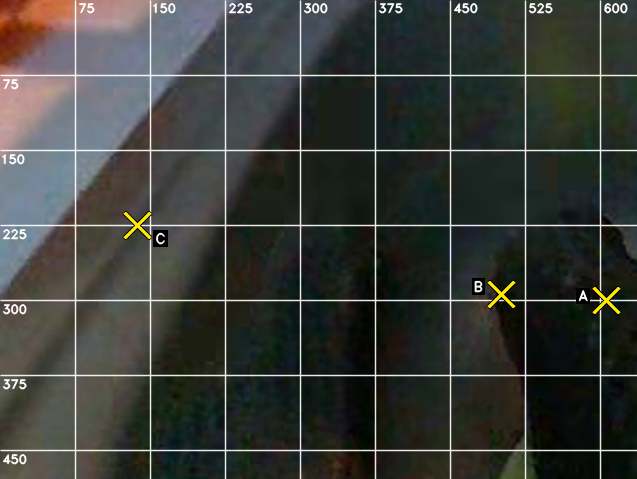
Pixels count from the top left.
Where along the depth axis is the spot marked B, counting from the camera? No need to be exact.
Approx. 10 cm
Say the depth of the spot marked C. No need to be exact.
Approx. 19 cm
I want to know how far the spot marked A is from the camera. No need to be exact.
Approx. 8 cm
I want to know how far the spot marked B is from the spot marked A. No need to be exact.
Approx. 2 cm
